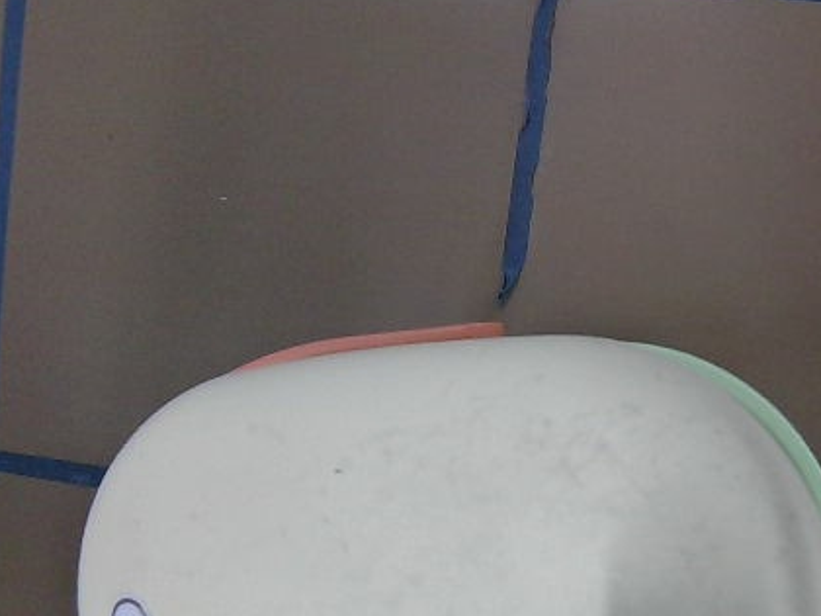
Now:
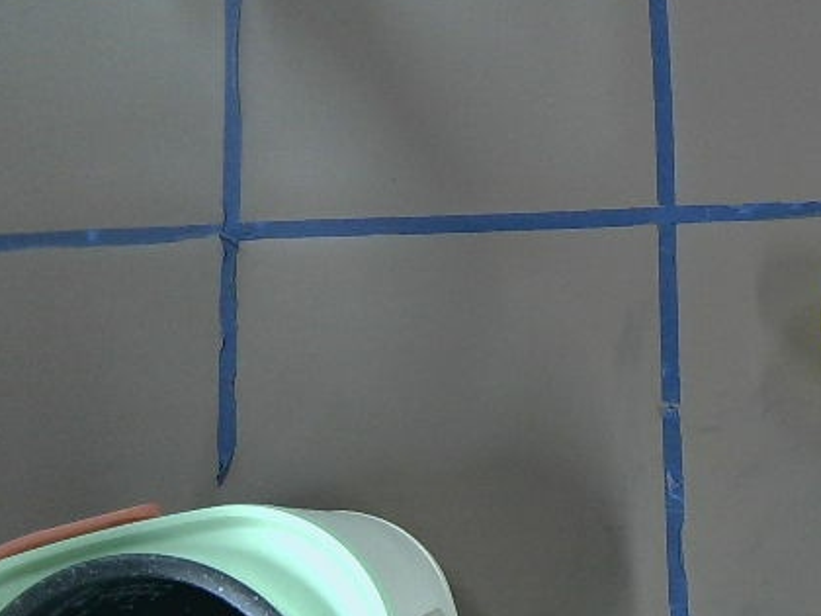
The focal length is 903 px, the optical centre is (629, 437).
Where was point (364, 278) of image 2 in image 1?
[724, 54]
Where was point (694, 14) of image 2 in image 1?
out of view
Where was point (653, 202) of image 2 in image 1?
out of view
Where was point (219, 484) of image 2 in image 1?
[502, 304]
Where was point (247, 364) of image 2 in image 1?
[554, 152]
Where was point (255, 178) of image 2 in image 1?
out of view
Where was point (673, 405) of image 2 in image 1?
out of view
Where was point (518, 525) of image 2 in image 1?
out of view
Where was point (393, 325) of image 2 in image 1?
[755, 125]
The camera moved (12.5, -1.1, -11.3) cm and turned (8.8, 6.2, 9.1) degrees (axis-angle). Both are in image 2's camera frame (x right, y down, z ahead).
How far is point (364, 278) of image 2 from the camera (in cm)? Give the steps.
Match in image 1: (724, 54)
Lens distortion: small
Corrected for the turn = (724, 54) rotated by (-8.8, -6.2, -9.1) degrees = (576, 207)
Parallax in x = 576 - 364 = 212 px
Pixels from centre = 576 - 629 = -53 px
Depth = (focal length * move right - pixels from centre * move ahead) / parallax = (903 * 12.5 - (-53) * (-11.3)) / 212 = (11287.5 - 598.9) / 212 = 10688.6 / 212 = 50.4 cm
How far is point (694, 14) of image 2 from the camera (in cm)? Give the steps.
Match in image 1: out of view, so can't triangulate
Depth ~ 51.1 cm
